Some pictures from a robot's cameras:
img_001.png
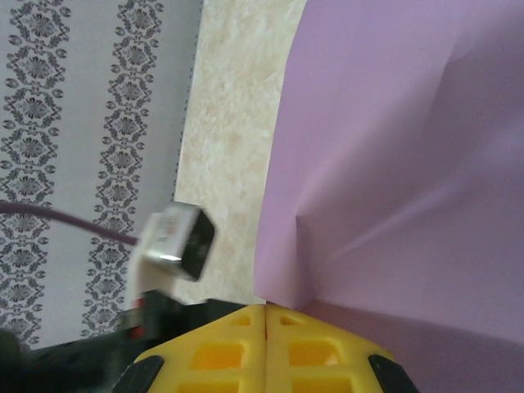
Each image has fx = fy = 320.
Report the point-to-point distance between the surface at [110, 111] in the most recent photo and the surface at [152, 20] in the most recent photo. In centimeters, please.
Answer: It's about 17.2 cm.
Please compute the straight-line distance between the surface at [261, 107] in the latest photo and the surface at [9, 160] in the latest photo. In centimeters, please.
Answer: Approximately 40.2 cm.
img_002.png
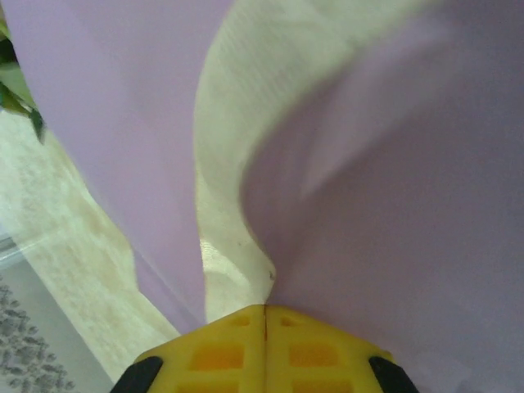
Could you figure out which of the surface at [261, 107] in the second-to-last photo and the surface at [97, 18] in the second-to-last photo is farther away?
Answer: The surface at [97, 18] in the second-to-last photo, it's more distant.
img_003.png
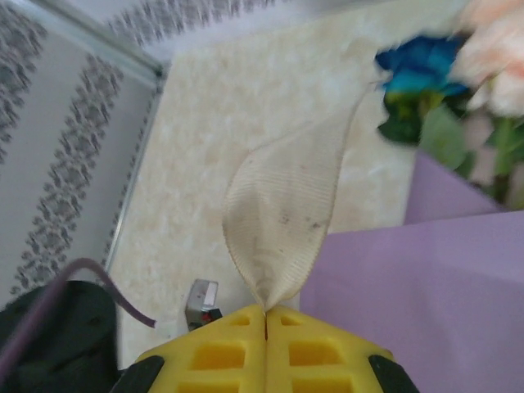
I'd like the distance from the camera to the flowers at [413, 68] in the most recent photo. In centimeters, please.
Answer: Approximately 24.4 cm.
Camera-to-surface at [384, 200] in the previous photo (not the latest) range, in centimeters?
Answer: About 9.4 cm from the camera.
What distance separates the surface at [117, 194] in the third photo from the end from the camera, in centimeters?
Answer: 57.3 cm or so.
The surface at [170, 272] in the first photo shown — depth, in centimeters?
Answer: Looks like 20.8 cm.
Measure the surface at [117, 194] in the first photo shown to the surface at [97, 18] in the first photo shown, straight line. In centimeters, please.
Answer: Around 28.4 cm.
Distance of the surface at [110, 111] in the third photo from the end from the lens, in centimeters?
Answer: 53.8 cm or so.
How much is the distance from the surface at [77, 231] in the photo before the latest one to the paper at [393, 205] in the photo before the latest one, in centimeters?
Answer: Around 31.3 cm, point to point.
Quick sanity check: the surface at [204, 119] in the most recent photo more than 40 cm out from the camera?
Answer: Yes.
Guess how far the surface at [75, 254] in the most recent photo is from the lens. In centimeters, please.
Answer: Somewhere near 59.8 cm.
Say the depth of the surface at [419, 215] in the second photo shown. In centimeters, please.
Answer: Roughly 9.3 cm from the viewpoint.
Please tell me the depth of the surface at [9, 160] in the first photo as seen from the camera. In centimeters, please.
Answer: 47.6 cm, roughly.
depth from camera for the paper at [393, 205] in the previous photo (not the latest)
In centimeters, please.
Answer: Its depth is about 9.4 cm.
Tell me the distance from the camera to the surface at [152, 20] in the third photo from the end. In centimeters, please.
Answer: It's about 54.3 cm away.
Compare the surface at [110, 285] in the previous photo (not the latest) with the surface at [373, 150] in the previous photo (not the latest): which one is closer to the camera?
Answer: Looks like the surface at [373, 150] in the previous photo (not the latest).
